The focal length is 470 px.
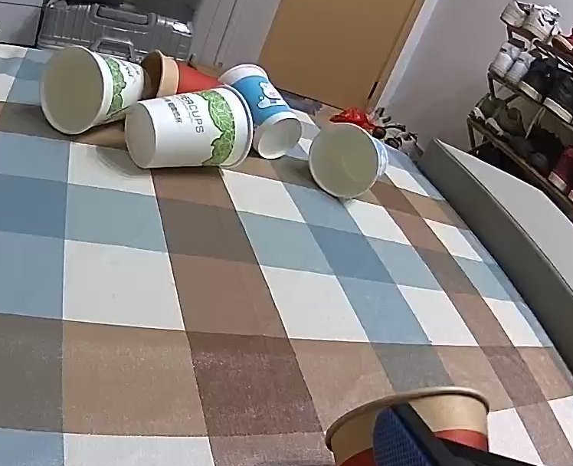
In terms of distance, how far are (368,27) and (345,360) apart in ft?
7.630

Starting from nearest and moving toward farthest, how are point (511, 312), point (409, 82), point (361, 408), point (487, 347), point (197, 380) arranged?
point (361, 408) < point (197, 380) < point (487, 347) < point (511, 312) < point (409, 82)

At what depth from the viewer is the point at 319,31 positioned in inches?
86.25

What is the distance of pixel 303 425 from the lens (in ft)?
0.721

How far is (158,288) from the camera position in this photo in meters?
0.251

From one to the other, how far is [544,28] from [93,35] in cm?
151.6

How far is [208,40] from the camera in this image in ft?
5.215

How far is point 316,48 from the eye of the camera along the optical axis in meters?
2.252

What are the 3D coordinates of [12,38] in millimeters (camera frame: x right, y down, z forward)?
(-898, -705, 1335)

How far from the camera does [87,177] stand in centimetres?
30.6

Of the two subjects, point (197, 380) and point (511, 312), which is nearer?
point (197, 380)

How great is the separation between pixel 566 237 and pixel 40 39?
4.683 ft

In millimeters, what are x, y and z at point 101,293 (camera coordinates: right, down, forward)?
(-94, 31, 228)

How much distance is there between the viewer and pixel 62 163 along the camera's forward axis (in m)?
0.307

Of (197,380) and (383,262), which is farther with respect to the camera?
(383,262)

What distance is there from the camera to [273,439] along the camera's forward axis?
0.205 metres

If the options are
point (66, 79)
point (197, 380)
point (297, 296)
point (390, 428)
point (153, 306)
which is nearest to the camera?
point (390, 428)

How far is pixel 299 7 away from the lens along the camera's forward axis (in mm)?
2088

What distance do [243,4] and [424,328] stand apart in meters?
1.514

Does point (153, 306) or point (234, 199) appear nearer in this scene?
point (153, 306)

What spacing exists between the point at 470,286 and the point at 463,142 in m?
1.840

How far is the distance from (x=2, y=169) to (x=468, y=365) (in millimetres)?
363

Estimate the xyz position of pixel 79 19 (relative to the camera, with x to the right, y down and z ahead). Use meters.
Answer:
(-0.572, -0.649, 1.197)
